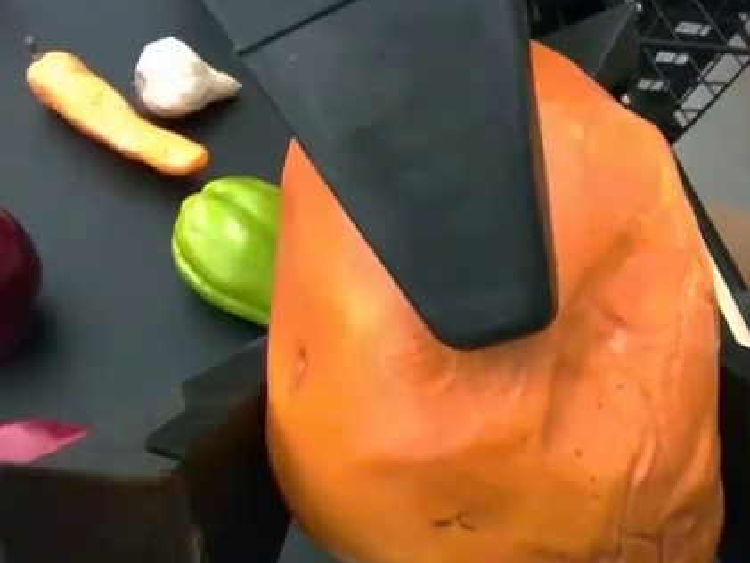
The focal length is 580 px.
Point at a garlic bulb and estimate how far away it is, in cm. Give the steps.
Pixel: (182, 75)
Edge pixels: (159, 114), (201, 56)
Size in the image = √((201 − 159)² + (114 − 56)²) = 72 px
True size ≈ 4.7 cm
Depth = focal length × true size / size in the image = 580 × 4.7 / 72 = 37.9 cm
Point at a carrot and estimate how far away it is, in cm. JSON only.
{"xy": [116, 111], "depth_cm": 33.9}
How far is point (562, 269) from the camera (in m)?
0.07
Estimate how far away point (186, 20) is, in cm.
45.0
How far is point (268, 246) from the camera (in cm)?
28.3
